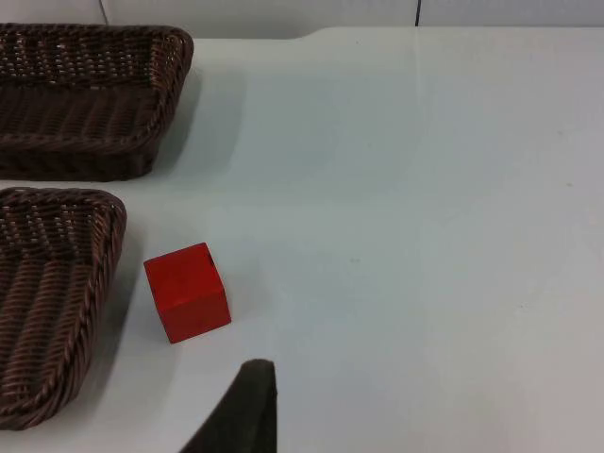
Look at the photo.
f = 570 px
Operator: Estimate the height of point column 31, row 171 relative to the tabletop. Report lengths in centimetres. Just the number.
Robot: 1.9
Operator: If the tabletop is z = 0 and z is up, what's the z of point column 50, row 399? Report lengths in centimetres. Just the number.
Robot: 5.7
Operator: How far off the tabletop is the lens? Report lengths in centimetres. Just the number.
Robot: 38.2
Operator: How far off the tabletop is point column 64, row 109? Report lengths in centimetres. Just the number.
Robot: 1.7
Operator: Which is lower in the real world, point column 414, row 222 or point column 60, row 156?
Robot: point column 414, row 222
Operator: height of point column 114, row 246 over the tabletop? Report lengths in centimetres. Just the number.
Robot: 5.8
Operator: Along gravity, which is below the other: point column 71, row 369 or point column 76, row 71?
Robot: point column 76, row 71
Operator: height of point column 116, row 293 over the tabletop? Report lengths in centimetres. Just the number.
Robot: 0.0
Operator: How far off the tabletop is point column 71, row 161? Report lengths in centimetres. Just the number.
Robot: 3.7
